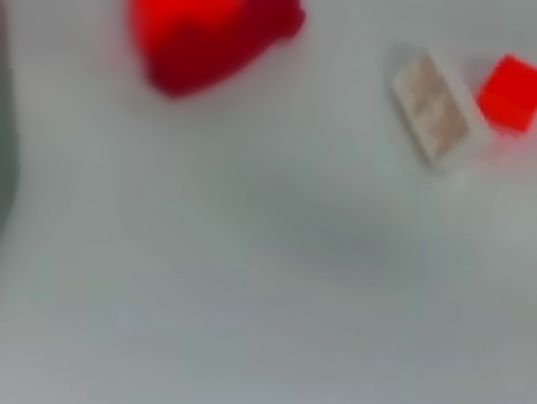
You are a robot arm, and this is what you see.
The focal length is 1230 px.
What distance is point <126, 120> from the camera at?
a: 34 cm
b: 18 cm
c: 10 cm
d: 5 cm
a
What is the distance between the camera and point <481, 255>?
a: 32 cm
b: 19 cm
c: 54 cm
a
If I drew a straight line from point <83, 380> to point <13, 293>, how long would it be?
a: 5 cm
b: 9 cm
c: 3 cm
c
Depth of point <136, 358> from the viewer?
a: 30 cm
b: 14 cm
a
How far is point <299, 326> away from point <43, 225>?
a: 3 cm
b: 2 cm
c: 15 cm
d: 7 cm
d
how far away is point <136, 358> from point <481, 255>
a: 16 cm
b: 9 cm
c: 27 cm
b
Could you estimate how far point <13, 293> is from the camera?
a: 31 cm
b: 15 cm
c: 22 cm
a
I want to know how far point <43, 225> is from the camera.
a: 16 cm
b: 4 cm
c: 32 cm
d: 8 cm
c
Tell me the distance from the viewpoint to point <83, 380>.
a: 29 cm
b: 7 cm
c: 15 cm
a
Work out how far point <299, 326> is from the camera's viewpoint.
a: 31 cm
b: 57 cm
a
